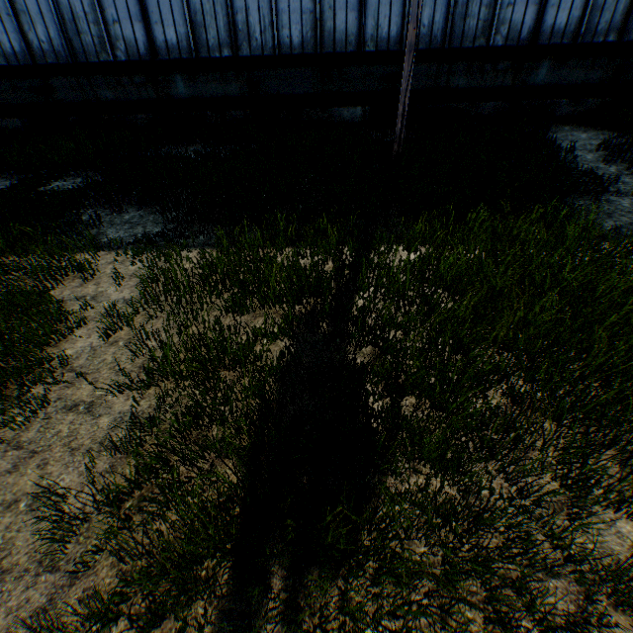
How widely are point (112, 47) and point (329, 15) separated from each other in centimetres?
757

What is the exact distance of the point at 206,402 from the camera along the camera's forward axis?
3.55 meters

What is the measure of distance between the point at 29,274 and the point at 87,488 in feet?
14.6

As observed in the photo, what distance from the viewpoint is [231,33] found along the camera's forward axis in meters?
10.6

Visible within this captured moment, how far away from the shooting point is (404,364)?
3.71 m

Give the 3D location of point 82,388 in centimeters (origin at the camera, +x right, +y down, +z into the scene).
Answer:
(-286, 88, 388)

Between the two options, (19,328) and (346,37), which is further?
(346,37)

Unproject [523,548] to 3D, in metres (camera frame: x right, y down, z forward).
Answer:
(1.54, 1.73, 2.36)

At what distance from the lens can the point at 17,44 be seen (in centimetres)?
1098

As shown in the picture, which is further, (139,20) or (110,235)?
(139,20)

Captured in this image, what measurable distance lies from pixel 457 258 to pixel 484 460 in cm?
328

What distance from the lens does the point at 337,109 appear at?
11.7 metres

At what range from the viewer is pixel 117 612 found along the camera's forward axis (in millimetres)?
2275

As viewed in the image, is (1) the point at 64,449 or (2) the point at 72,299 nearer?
(1) the point at 64,449

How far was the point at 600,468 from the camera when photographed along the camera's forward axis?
9.29ft

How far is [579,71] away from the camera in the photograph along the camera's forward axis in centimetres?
1120

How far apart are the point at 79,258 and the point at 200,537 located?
19.0 ft

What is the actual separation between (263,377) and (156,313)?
6.97 ft

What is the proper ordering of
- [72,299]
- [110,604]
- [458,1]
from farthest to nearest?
1. [458,1]
2. [72,299]
3. [110,604]

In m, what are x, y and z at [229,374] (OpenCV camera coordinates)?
(-1.08, 0.72, 3.96)

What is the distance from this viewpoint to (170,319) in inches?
174

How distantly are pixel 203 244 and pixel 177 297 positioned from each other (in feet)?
5.96

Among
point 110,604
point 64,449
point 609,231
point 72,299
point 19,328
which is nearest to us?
point 110,604
